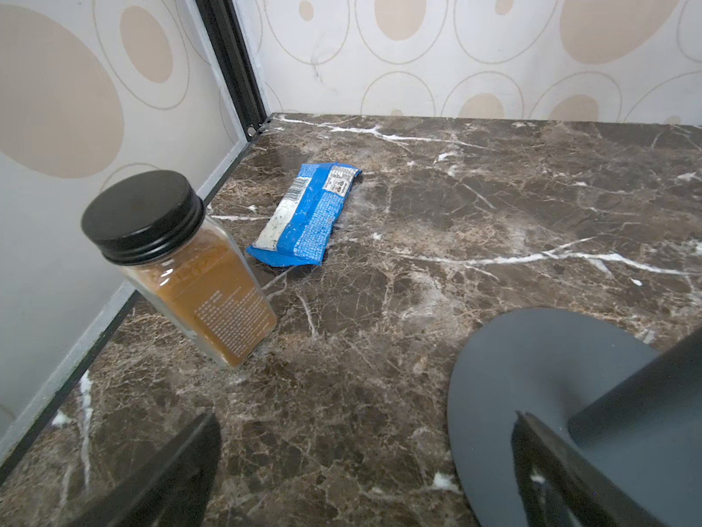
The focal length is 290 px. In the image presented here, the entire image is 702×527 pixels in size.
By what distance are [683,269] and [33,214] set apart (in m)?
0.472

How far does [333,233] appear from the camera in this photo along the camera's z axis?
0.837ft

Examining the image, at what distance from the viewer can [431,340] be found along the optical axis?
187 millimetres

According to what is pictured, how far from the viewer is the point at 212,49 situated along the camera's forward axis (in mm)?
375

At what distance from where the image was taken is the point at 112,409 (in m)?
0.184

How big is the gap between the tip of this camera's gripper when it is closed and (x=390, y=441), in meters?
0.073

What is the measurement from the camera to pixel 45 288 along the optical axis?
239 millimetres

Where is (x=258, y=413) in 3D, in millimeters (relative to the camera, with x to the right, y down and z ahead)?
(-53, 80, 173)

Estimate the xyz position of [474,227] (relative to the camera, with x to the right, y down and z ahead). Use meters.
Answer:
(0.105, -0.028, 0.243)

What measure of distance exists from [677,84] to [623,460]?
410 mm

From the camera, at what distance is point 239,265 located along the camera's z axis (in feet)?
0.512

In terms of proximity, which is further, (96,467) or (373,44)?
(373,44)

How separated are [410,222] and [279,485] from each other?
194 mm

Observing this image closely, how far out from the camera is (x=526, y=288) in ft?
0.663

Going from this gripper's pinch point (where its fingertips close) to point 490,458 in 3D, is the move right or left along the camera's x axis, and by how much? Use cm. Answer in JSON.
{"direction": "right", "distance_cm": 6.4}

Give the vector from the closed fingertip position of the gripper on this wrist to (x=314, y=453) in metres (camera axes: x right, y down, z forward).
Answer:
(-0.024, 0.043, 0.062)

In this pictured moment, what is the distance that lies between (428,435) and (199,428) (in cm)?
11.6

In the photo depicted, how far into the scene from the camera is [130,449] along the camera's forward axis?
0.555ft

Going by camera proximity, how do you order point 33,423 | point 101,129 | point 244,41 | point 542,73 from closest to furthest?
point 33,423 < point 101,129 < point 542,73 < point 244,41

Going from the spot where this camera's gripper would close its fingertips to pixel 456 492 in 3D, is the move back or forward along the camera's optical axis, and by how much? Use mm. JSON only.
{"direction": "forward", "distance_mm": 44}

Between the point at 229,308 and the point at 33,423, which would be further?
the point at 33,423

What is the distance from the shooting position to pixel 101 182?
271 millimetres

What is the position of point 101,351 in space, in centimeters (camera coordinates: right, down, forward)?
(-17.0, 5.6, 20.9)

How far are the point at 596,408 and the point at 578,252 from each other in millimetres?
131

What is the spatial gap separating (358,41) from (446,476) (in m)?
0.417

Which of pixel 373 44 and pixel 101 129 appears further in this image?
pixel 373 44

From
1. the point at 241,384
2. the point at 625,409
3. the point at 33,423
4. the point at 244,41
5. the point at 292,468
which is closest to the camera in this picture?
the point at 625,409
